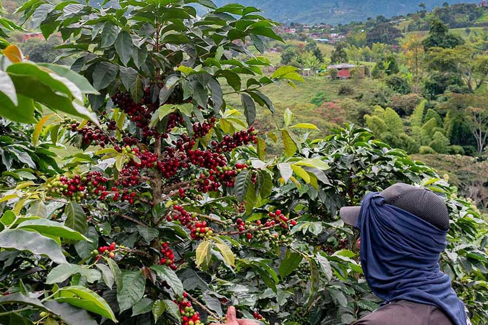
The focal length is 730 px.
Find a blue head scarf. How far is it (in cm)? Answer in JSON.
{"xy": [405, 259], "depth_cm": 172.5}
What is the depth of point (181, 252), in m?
1.91
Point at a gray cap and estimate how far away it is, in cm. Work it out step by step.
Location: (408, 203)
Edges: (342, 207), (445, 205)
Size in the image = √((445 − 342)² + (207 − 205)²) = 103 px
Physical size ≈ 24.4 cm
Distance from the camera = focal length × physical size / size in the image = 730 × 24.4 / 103 = 172.9 cm
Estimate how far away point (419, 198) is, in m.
1.73
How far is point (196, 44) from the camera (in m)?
1.86
